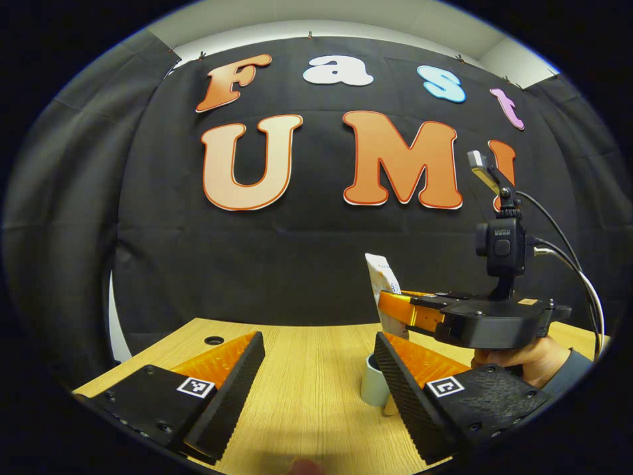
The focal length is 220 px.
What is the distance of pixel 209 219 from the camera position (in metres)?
0.573

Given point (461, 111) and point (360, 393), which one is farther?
point (461, 111)

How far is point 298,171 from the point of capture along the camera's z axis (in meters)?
0.546

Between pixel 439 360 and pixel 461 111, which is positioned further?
pixel 461 111

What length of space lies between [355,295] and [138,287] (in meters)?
0.731

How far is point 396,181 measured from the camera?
538 mm

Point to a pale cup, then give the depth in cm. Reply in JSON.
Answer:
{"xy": [373, 385], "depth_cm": 24.7}

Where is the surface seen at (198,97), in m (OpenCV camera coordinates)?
(-0.440, -0.597, 0.533)

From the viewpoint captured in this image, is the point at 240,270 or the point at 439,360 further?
the point at 240,270

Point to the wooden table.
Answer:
(299, 410)

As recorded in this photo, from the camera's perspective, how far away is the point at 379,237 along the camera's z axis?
0.566 metres

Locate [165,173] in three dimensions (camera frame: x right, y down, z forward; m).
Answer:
(-0.508, -0.246, 0.558)

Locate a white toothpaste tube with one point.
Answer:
(383,276)

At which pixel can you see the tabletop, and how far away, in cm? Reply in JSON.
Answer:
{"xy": [214, 341], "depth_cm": 47.3}

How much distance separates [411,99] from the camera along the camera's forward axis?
512 millimetres

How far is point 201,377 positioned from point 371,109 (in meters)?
0.718

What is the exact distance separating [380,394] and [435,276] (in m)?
0.458

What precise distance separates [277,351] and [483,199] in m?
0.817

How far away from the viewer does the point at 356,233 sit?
0.565 meters

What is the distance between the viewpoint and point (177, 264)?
58.2 cm

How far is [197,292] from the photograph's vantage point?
23.39 inches
